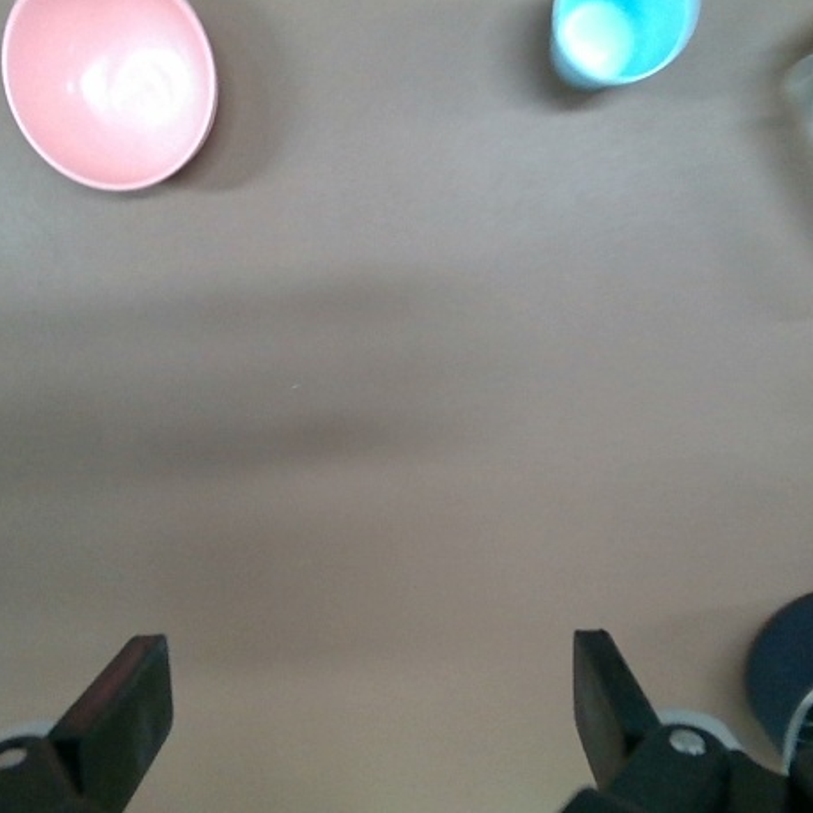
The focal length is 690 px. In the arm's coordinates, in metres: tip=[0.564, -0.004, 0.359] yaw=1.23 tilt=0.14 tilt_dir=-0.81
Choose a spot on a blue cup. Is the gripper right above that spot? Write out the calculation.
Blue cup: pixel (626, 16)
Where the gripper would land: (431, 356)
Offset right in the image ≈ 0.129 m
Offset up in the image ≈ 0.225 m
Image right, in the arm's axes = (cos(yaw), sin(yaw)) = (cos(1.23), sin(1.23)) = (0.334, 0.942)
Image up, in the arm's axes = (-sin(yaw), cos(yaw)) = (-0.942, 0.334)
Move = offset right × image right + offset up × image up = 0.129 × (0.334, 0.942) + 0.225 × (-0.942, 0.334) = (-0.169, 0.197) m
New position = tip + move = (0.564, -0.004) + (-0.169, 0.197) = (0.395, 0.193) m
Length of the move = √((-0.169)² + 0.197²) = 0.260 m
Lined up (within 0.02 m)? 0.260 ≥ 0.02, so no
